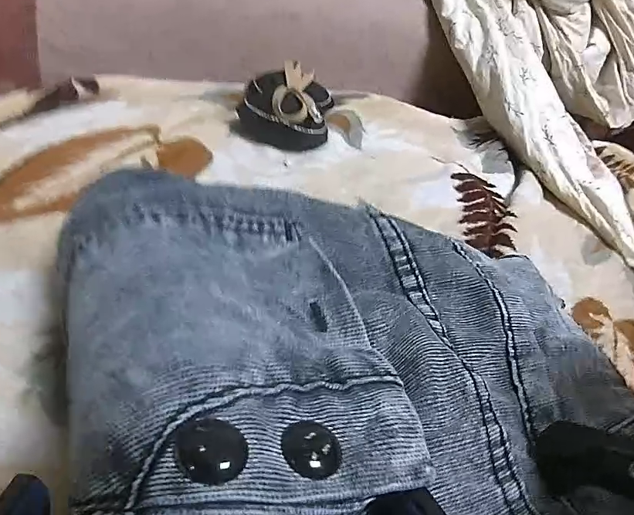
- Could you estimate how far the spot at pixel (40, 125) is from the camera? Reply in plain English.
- Roughly 31.7 cm.
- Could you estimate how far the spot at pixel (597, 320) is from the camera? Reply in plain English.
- Roughly 32.5 cm.
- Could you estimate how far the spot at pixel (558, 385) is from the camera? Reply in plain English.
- Roughly 16.5 cm.
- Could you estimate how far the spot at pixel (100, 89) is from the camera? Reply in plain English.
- Roughly 36.3 cm.
